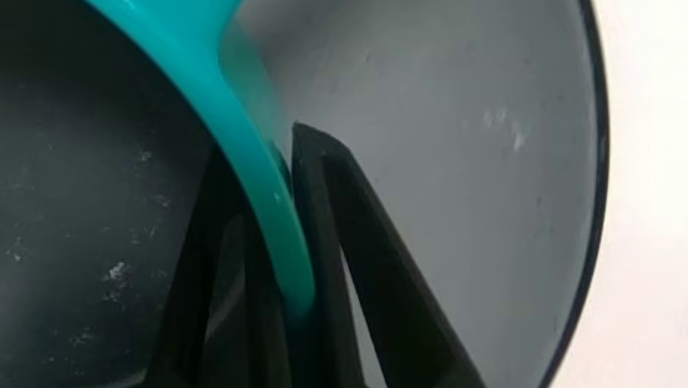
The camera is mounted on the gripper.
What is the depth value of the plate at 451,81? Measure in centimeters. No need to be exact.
18
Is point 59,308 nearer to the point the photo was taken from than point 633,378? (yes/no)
yes
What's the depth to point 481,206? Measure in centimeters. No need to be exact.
18
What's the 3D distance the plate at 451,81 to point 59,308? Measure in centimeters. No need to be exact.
9
